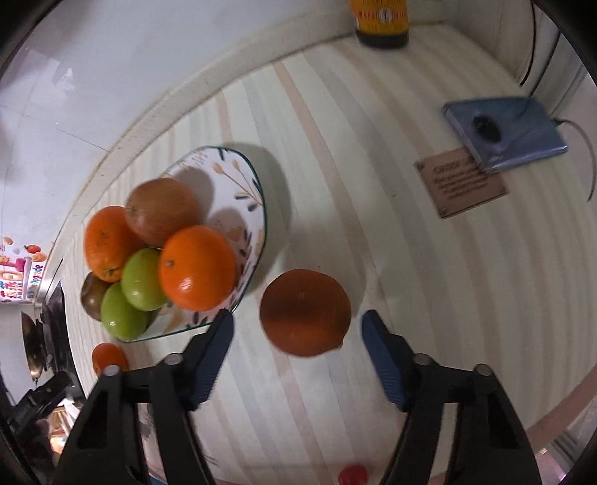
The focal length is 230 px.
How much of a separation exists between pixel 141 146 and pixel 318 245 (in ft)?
1.013

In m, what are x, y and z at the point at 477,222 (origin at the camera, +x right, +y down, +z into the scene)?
(0.132, -0.023, 0.130)

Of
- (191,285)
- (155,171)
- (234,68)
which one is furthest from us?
(155,171)

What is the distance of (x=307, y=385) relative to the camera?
0.156 m

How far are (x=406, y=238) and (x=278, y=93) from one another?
0.631 ft

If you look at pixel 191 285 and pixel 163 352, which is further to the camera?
pixel 163 352

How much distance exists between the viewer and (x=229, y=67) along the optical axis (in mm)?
203

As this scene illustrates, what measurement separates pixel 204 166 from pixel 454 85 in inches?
10.36

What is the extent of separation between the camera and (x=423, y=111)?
151 mm

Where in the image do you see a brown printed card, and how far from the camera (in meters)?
[463, 183], 0.136 meters

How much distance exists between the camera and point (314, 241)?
0.169 m

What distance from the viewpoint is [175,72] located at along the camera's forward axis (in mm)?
187

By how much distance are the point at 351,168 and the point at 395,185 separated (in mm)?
37

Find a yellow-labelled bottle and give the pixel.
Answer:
(381, 22)

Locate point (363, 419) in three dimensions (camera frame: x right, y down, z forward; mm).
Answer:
(51, 127, 138)

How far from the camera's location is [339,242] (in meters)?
0.163

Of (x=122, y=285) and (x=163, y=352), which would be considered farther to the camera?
(x=163, y=352)

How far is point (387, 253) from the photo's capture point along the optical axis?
0.151 metres

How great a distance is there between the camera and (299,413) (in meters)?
0.154
